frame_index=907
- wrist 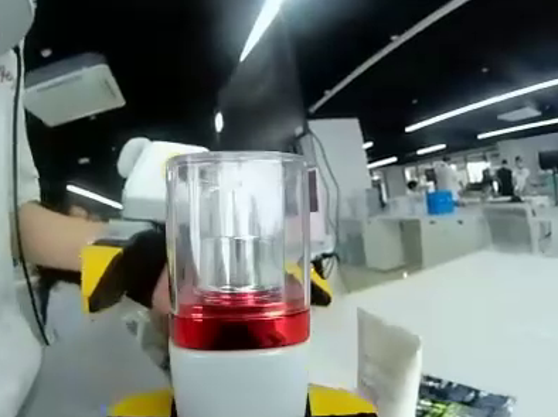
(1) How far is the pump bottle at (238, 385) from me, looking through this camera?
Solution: 2.6 inches.
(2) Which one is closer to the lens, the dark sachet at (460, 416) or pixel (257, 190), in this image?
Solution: Pixel (257, 190).
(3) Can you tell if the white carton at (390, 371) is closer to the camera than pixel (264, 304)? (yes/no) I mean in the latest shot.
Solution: No.
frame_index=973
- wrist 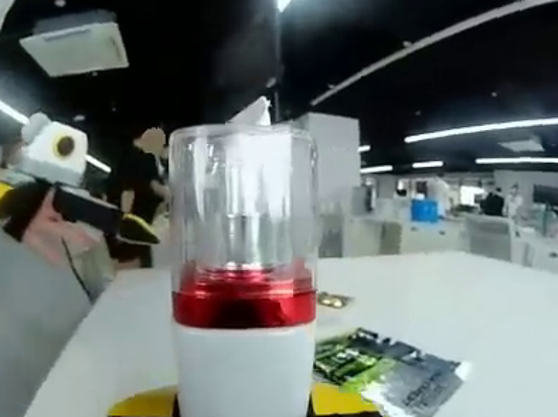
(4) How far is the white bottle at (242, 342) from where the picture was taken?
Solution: 2.7 inches.
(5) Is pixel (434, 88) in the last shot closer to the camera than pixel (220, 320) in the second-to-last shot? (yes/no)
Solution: No.
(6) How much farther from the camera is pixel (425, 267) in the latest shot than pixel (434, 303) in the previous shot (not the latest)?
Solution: 4.3 inches.
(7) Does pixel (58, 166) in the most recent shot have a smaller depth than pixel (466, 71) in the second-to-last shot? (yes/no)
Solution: Yes.
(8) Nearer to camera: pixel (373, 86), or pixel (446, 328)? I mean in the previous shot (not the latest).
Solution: Pixel (446, 328).
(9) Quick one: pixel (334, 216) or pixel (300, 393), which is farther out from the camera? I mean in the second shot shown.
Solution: Pixel (334, 216).
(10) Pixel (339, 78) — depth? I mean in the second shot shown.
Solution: 156.8 inches.
